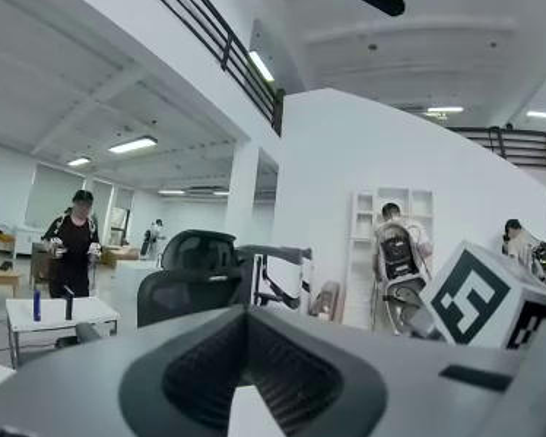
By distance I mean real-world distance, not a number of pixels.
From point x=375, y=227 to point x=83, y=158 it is 553 cm.
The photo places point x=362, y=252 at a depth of 259 cm.
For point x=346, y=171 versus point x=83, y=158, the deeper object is point x=83, y=158.
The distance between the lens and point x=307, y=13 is 359 cm.
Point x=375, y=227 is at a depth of 252 cm.
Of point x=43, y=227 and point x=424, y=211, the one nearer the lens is point x=424, y=211.
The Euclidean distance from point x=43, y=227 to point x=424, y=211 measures 737 cm.
